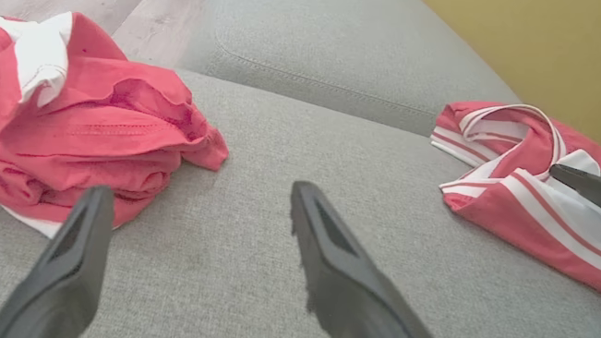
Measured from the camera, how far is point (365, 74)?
0.662 meters

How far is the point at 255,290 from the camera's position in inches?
9.30

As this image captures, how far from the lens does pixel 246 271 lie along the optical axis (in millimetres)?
245

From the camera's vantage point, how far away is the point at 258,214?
282mm

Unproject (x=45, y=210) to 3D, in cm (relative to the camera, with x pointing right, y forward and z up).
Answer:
(-12.8, 20.9, -2.1)

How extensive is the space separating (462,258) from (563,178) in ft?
0.316

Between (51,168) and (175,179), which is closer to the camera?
(51,168)

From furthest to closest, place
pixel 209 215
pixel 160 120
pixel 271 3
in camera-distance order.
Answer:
pixel 271 3 → pixel 209 215 → pixel 160 120

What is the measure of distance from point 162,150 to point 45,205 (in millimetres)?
67

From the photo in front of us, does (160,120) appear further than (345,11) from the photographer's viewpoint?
No

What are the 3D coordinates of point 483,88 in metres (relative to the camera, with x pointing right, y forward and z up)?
(0.275, 0.764, 0.125)

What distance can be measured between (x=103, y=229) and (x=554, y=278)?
33.3 centimetres

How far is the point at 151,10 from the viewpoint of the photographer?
5.004 feet

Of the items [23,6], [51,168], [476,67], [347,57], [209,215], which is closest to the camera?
[51,168]

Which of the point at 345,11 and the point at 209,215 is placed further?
the point at 345,11

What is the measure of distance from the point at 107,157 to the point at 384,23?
0.713 metres

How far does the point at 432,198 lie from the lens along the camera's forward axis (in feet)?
1.223

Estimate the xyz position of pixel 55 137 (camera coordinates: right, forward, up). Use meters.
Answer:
(-0.120, 0.205, 0.016)

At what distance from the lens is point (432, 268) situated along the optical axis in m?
0.303

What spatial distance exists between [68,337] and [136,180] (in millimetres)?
166

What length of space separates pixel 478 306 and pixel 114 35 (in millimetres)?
1265

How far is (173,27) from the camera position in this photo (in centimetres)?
146.5

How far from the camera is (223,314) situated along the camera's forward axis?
0.219m
